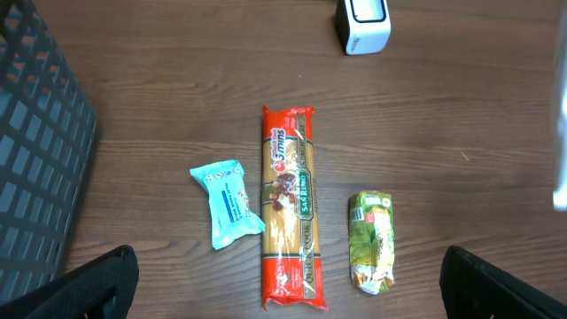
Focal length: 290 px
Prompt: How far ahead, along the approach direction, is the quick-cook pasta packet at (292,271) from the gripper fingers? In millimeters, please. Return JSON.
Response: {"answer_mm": 210}

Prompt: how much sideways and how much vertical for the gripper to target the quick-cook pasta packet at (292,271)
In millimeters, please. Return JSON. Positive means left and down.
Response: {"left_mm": -12, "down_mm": 232}

